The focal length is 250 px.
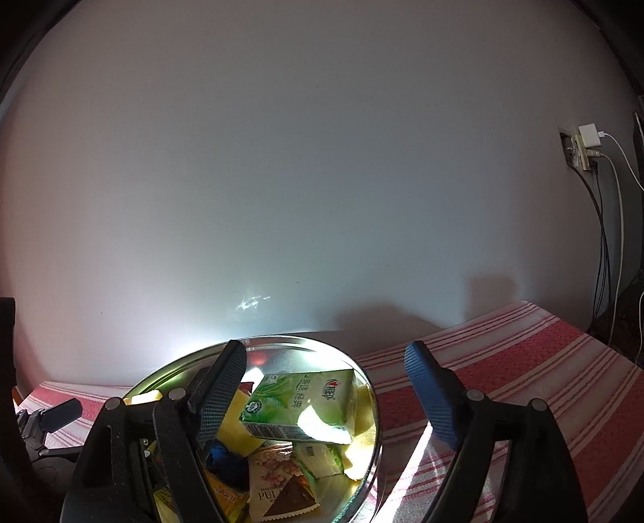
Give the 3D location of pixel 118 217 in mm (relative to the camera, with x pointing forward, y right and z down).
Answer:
(255, -289, -83)

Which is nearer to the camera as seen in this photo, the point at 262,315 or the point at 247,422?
the point at 247,422

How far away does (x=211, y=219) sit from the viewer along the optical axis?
26.5cm

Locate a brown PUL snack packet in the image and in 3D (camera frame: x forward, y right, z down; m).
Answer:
(278, 483), at (0.124, -0.031, 0.142)

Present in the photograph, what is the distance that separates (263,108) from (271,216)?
5.13 inches

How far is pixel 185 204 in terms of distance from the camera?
0.26 meters

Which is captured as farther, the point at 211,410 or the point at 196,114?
the point at 196,114

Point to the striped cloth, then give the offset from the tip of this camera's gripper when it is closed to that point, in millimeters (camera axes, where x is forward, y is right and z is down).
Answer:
[523, 382], offset (42, 201, 72)

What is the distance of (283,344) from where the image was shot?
0.887 ft

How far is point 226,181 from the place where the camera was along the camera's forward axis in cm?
25.3

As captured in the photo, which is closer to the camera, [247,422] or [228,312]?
[247,422]

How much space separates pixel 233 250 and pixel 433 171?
0.26 metres

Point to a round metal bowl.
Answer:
(372, 406)

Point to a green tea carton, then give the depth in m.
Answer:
(302,402), 0.131 m

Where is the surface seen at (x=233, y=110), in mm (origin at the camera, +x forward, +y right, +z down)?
(228, -104, -192)

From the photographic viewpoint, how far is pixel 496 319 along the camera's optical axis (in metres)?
0.29

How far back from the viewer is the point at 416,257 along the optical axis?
0.29 meters

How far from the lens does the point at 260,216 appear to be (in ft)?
0.88

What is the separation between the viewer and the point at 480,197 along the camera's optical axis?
0.906 ft

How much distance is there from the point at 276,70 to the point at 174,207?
20.8cm

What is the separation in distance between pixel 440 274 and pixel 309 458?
0.866 feet
